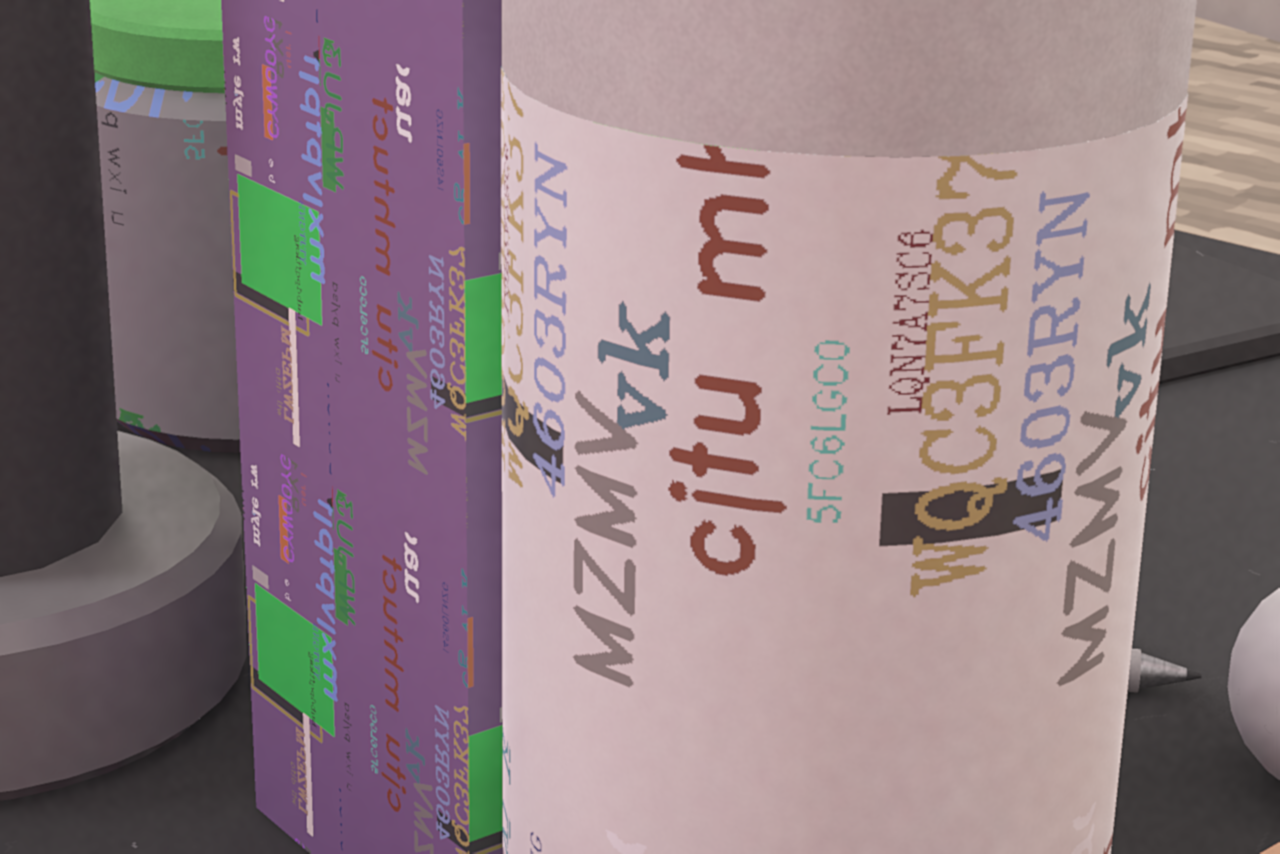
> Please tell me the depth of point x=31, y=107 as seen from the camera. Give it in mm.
428 mm
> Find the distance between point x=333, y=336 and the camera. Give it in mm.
382 mm
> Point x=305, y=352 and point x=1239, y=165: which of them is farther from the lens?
point x=1239, y=165
